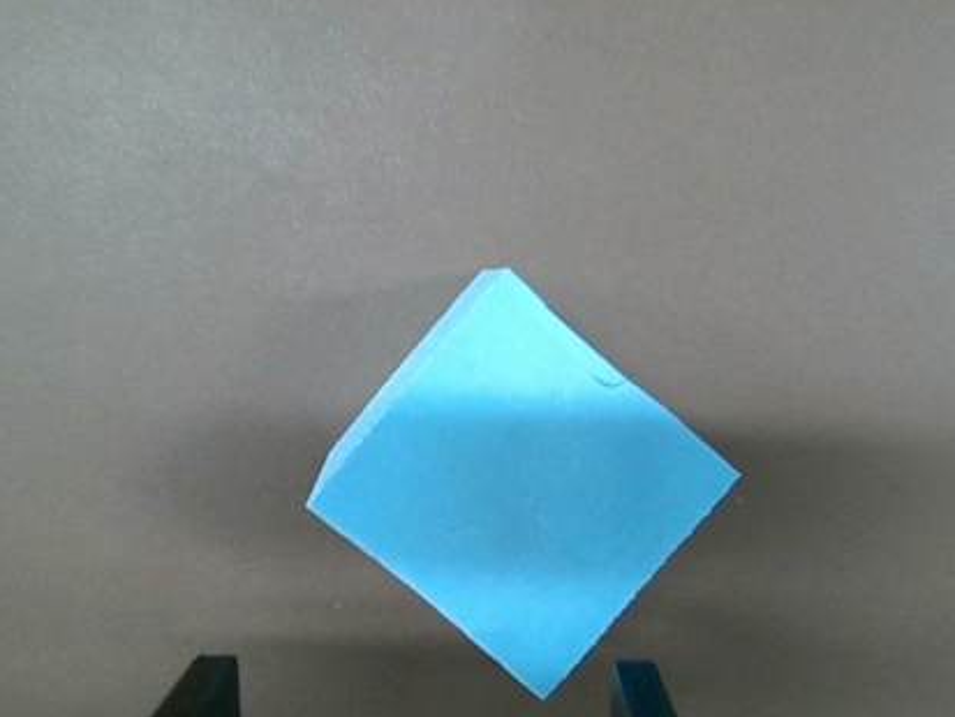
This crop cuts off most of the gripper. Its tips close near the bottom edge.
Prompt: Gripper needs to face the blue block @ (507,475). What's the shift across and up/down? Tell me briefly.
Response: Just 1.5 cm right and 3.9 cm up.

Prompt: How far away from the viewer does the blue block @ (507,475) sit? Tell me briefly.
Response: Somewhere near 17.2 cm.

